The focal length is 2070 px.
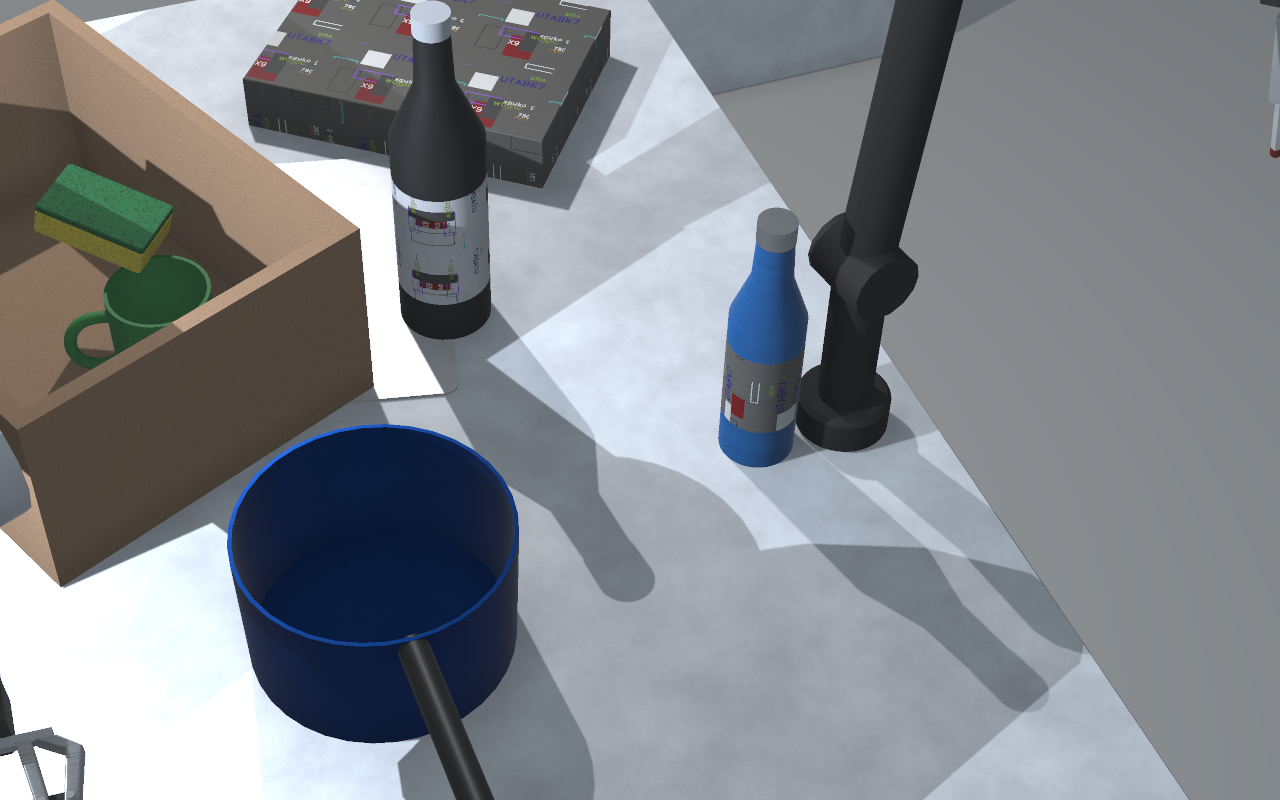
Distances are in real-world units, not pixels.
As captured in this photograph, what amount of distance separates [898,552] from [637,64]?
0.63 metres

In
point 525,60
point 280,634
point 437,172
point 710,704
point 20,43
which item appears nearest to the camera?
point 280,634

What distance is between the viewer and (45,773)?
1414mm

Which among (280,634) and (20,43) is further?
(20,43)

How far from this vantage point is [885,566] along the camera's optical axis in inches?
61.53

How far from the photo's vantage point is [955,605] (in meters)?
1.54

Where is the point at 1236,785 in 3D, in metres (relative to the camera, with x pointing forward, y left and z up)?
(2.436, -0.703, -0.454)

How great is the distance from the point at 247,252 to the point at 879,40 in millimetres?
1890

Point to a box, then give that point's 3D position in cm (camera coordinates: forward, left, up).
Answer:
[498, 66], at (188.8, 12.9, 30.5)

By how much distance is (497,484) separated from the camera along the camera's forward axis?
1.47 metres

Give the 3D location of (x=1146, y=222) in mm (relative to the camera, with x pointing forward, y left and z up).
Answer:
(3134, -768, 269)

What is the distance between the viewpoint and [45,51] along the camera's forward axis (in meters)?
1.75

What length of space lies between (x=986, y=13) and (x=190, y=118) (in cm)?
212.9

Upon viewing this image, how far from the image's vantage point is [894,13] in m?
1.39

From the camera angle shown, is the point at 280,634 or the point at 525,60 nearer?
the point at 280,634

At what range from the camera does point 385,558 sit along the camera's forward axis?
1.55 meters

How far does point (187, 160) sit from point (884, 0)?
6.102ft

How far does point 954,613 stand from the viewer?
1534mm
